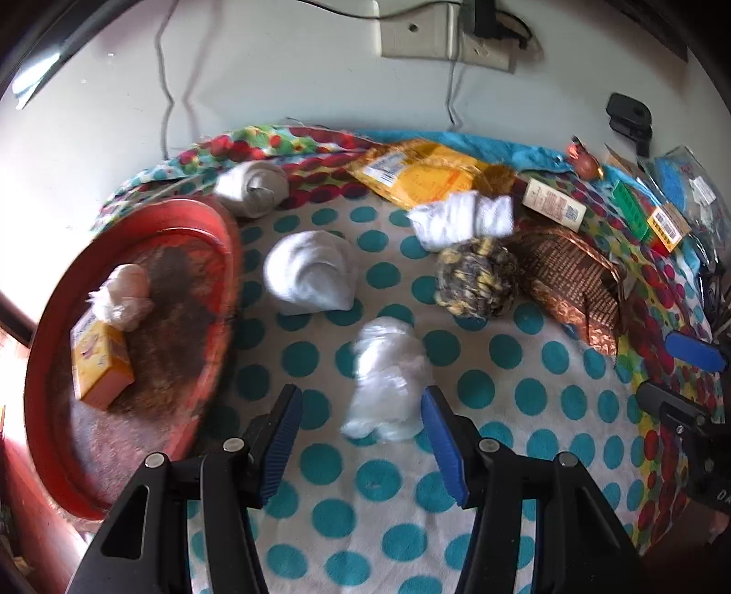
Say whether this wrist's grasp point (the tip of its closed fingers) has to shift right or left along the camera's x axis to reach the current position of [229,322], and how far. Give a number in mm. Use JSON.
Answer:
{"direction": "left", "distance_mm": 70}

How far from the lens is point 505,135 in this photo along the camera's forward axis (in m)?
0.299

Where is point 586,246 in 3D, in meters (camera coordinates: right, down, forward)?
(0.160, -0.048, 0.148)

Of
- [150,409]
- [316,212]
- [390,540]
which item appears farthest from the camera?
[316,212]

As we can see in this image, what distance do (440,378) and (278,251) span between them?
12.0 centimetres

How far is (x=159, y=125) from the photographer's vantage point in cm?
25.4

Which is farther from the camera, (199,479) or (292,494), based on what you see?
(292,494)

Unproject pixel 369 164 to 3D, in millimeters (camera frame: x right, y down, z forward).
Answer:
(7, -138, 234)

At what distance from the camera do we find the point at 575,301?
0.140 m

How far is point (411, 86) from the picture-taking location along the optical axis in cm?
25.6

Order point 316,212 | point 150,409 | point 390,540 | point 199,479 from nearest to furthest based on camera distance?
point 199,479, point 390,540, point 150,409, point 316,212

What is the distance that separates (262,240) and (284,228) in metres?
0.021

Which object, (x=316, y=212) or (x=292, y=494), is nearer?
(x=292, y=494)

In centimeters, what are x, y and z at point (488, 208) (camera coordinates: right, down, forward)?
(7.9, -6.5, 15.2)

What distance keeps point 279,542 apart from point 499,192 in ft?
0.981

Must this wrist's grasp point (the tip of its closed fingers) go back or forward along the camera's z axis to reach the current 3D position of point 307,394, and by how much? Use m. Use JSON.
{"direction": "forward", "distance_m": 0.024}

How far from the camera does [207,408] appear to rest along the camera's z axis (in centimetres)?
11.5

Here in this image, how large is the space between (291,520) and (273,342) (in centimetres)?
10.8

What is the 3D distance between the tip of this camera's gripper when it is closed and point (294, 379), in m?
0.048

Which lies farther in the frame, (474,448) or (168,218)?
(168,218)

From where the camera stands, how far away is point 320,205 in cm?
23.9

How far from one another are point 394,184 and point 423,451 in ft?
0.663

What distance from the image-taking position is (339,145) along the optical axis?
0.890ft

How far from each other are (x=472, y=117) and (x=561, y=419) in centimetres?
36.0

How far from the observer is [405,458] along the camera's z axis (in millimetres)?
133

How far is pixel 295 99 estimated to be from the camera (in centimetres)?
26.9

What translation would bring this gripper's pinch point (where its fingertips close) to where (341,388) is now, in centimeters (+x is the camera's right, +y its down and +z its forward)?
(-1.1, 0.7, 2.4)
